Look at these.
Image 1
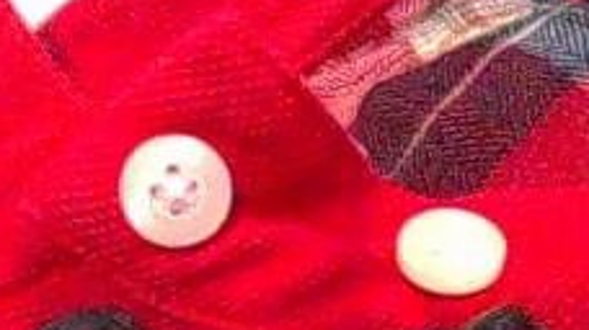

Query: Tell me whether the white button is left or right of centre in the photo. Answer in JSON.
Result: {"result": "left"}
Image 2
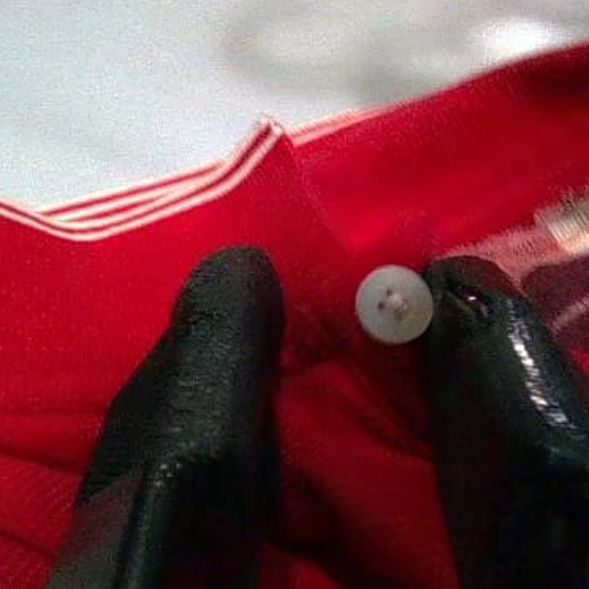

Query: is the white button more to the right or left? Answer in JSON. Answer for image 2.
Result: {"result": "right"}
